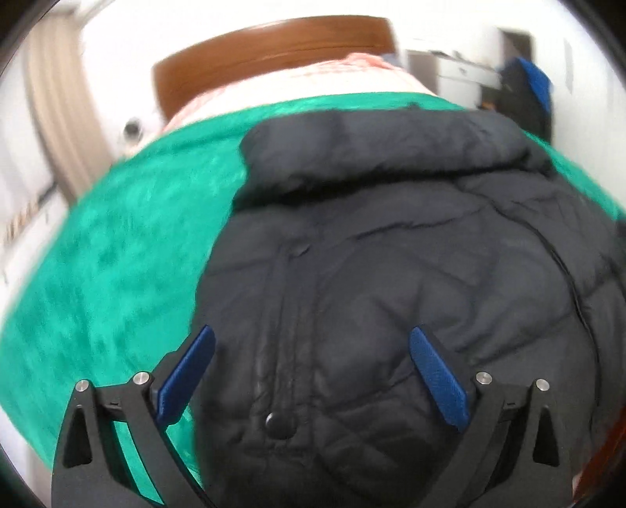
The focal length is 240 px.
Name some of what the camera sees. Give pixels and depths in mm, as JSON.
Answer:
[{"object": "dark snap button", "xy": [280, 421], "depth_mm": 96}, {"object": "black puffer jacket", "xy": [391, 273], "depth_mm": 142}]

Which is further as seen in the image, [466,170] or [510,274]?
[466,170]

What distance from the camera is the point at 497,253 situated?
0.447 feet

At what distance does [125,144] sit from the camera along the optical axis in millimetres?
1548

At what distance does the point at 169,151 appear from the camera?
1.826 ft

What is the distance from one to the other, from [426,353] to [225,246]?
0.521ft

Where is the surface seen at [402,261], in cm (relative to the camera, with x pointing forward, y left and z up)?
(14.7, -5.9, -0.2)

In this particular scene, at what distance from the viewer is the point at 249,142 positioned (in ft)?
0.81

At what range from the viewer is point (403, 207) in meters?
0.18

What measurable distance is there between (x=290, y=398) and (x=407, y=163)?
0.22 meters

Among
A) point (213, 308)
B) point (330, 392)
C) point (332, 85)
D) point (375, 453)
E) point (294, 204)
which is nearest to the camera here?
point (375, 453)

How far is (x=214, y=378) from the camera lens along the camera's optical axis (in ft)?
0.37

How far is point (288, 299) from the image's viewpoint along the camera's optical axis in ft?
0.47

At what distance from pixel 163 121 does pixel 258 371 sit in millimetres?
2335

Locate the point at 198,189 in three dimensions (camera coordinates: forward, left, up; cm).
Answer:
(35.1, 18.3, 11.2)

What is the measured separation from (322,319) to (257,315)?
3.9cm

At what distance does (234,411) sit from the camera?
0.329 feet

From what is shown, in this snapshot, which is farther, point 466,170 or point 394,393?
point 466,170
